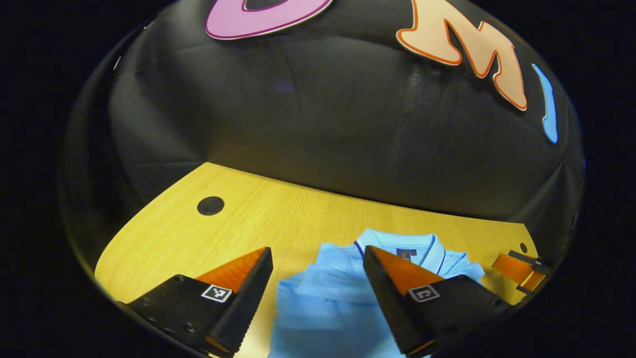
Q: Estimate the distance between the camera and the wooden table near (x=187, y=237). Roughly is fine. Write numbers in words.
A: Nineteen centimetres
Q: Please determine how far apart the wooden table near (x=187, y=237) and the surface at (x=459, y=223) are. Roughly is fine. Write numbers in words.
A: Forty-nine centimetres
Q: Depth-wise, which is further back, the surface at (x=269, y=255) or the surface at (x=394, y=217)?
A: The surface at (x=394, y=217)
